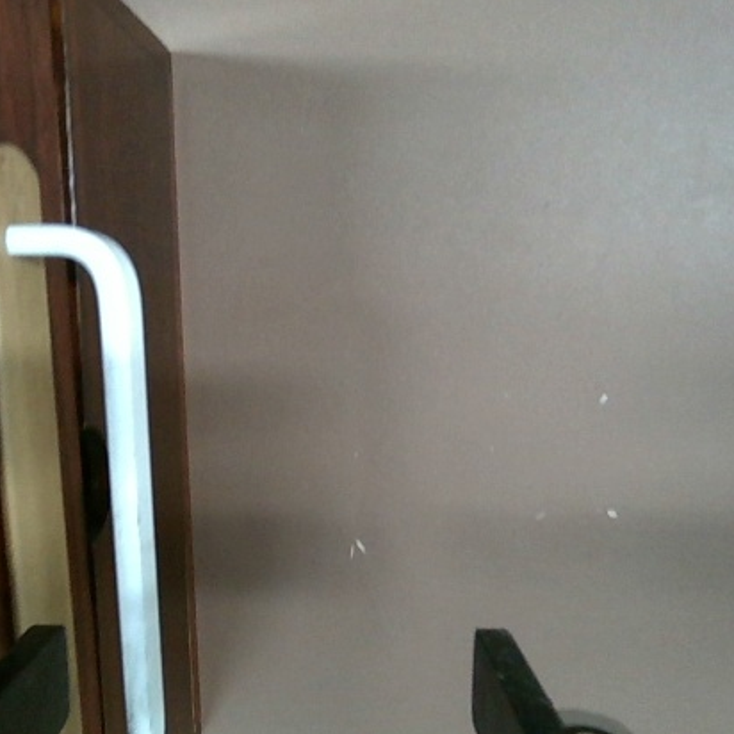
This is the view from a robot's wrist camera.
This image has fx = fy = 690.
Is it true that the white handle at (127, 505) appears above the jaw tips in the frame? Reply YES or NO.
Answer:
YES
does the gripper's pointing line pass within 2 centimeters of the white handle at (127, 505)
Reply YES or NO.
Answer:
NO
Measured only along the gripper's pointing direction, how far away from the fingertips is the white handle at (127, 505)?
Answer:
22 millimeters
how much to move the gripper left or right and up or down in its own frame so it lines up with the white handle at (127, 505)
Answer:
left 39 millimeters; up 34 millimeters
